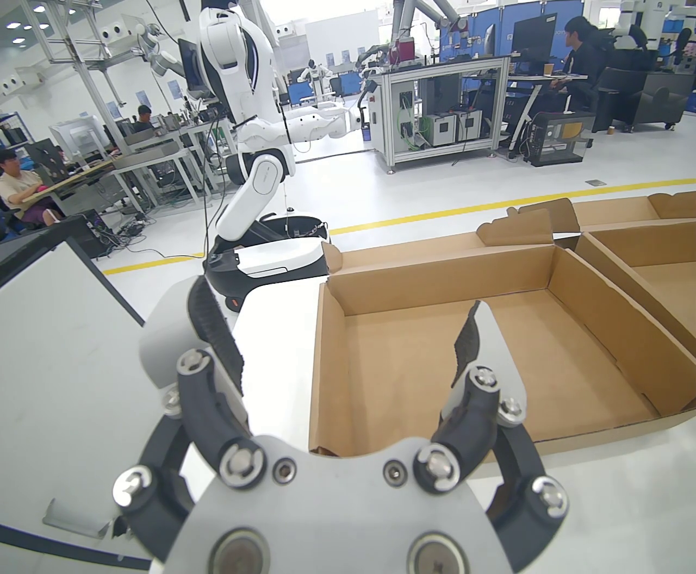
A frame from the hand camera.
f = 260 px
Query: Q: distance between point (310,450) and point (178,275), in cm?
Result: It comes to 218 cm.
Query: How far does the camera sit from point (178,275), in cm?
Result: Roughly 198 cm.
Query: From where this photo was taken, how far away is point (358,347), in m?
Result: Roughly 0.34 m from the viewpoint.
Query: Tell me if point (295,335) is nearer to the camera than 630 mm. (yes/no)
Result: yes
